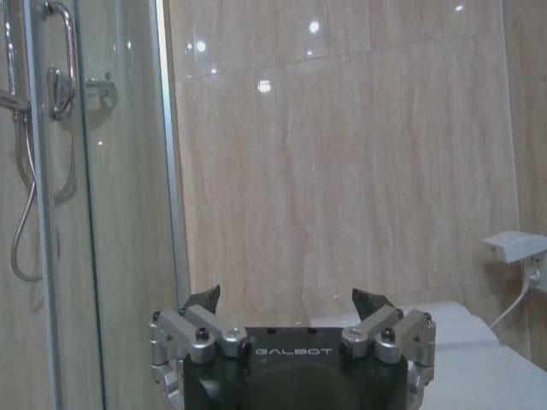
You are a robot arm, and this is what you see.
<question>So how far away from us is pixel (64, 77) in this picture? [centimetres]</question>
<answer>Approx. 47.3 centimetres</answer>
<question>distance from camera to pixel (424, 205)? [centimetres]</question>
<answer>Approx. 84.3 centimetres</answer>
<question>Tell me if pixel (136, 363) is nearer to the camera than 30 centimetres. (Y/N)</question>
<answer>N</answer>
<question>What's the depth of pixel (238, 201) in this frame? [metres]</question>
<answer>Approx. 0.866 metres</answer>
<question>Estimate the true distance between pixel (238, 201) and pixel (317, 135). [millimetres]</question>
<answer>Approx. 287 millimetres</answer>
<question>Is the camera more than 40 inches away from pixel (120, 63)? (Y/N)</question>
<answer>N</answer>
